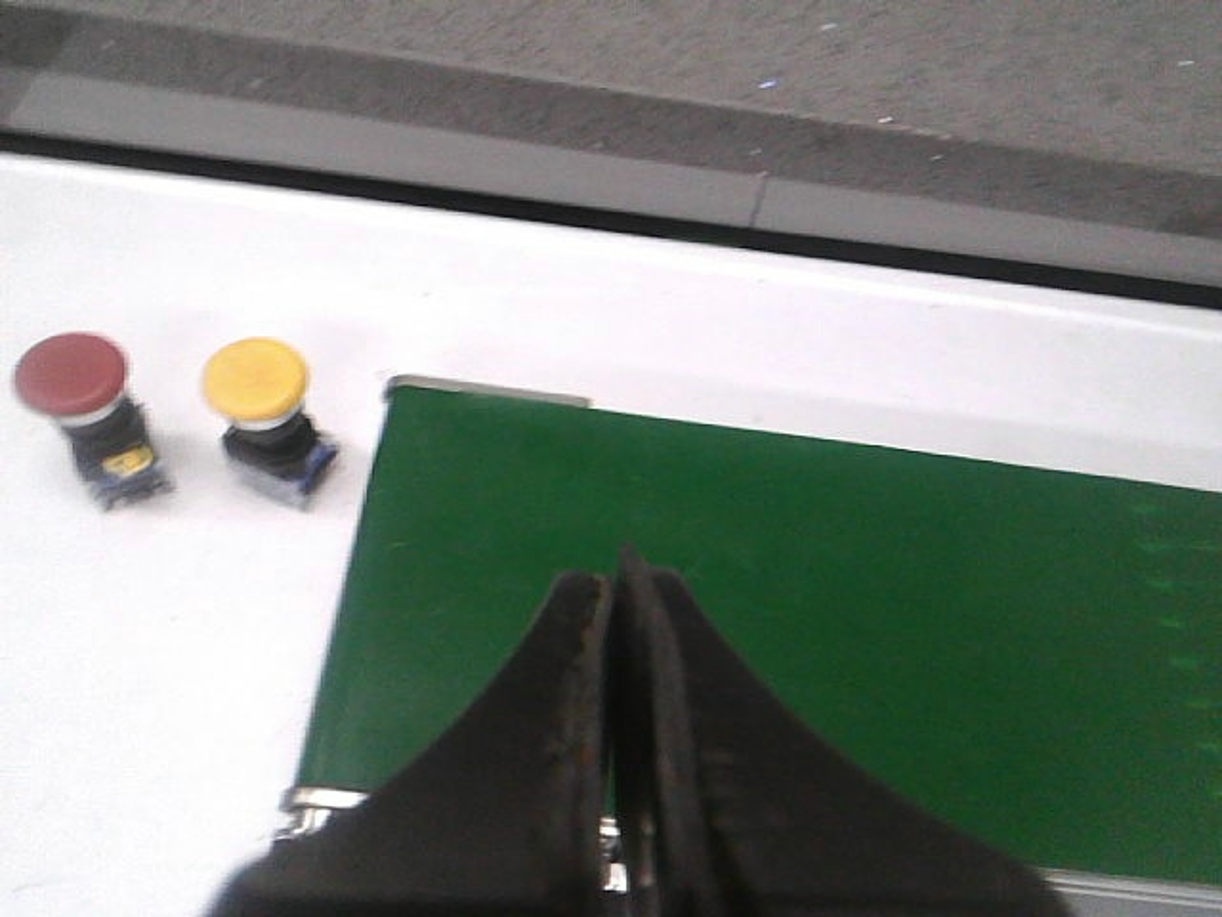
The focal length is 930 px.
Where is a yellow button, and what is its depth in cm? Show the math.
Pixel: (256, 377)
Edge pixels: (205, 380), (308, 380)
Span in pixels = 308 − 205 = 103 px
Physical span ≈ 3.7 cm
Distance = focal length × physical span / span in pixels = 930 × 3.7 / 103 = 33.4 cm
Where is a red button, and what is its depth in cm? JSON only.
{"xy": [69, 373], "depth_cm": 34.3}
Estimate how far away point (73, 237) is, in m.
0.473
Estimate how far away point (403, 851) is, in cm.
6.0
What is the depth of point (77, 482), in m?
0.399
